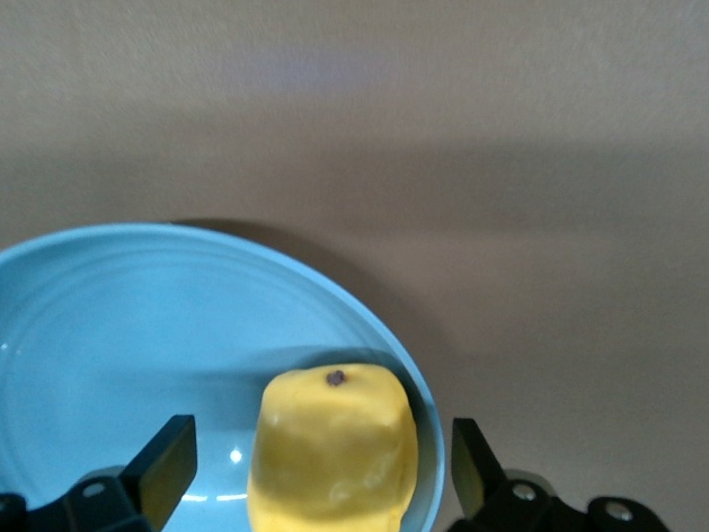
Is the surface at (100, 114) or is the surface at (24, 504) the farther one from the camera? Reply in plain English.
The surface at (100, 114), it's more distant.

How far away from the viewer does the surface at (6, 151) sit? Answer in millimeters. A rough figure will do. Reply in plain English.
It's about 150 mm away.

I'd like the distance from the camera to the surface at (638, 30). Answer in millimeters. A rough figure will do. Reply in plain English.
About 140 mm from the camera.

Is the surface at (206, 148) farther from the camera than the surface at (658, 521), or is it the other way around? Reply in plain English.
The surface at (206, 148) is the more distant one.

